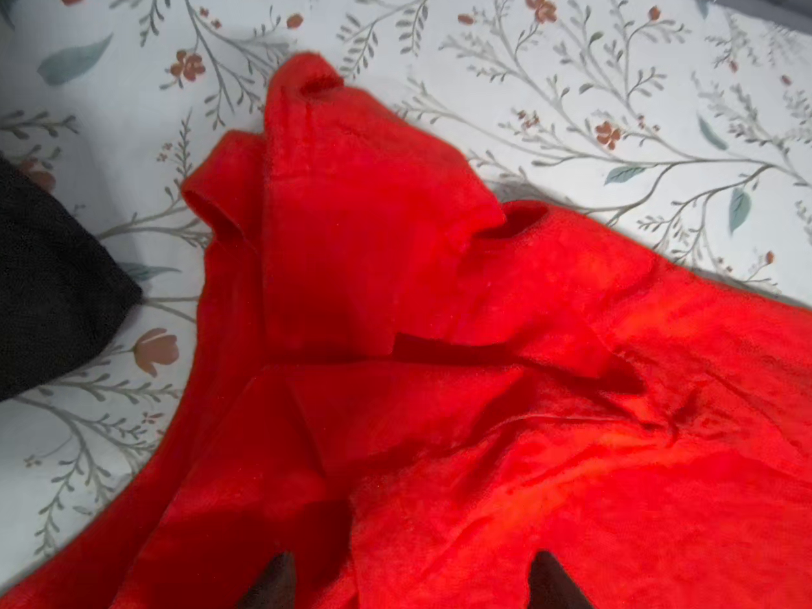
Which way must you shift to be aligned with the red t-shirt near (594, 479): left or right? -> Right
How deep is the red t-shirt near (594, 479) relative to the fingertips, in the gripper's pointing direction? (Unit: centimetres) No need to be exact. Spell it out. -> Eight centimetres
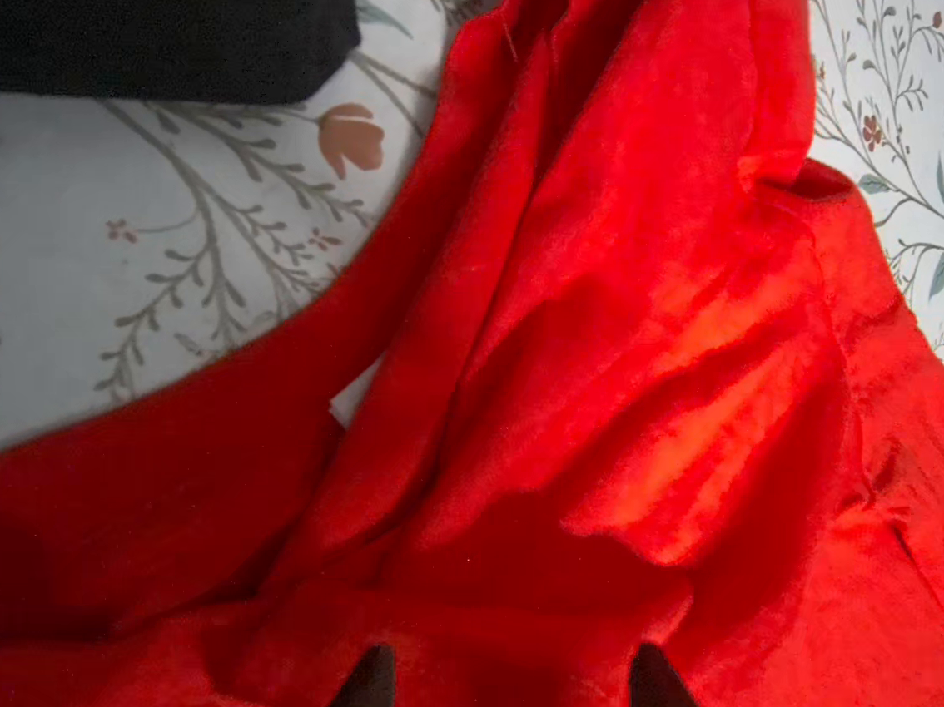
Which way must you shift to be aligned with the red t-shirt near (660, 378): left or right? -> Right
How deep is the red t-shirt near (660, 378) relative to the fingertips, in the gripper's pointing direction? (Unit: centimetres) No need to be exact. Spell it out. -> Eight centimetres
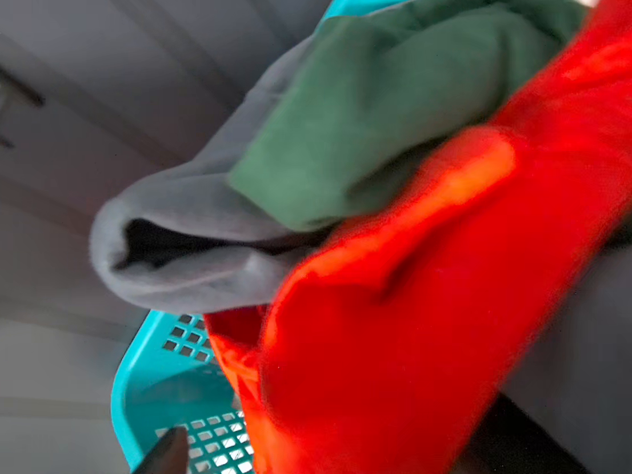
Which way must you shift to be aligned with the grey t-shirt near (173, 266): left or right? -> Left
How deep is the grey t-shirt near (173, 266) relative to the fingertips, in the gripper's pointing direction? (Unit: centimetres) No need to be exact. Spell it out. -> Four centimetres
